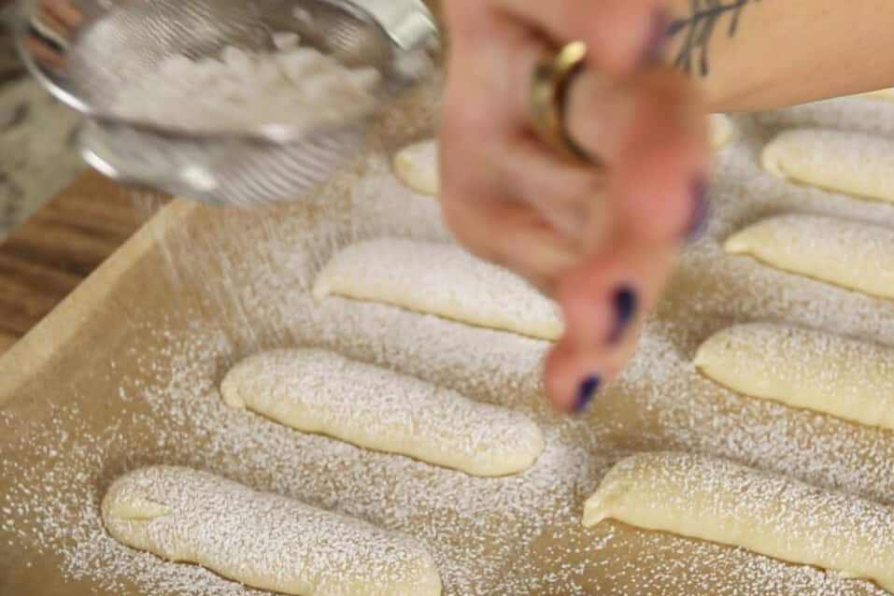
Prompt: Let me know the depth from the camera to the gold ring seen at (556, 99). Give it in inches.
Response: 11.9in

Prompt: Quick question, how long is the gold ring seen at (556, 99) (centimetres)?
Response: 1.9cm

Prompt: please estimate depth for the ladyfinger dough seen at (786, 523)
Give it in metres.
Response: 0.468m

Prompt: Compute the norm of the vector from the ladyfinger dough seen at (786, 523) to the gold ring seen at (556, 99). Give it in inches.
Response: 7.8in

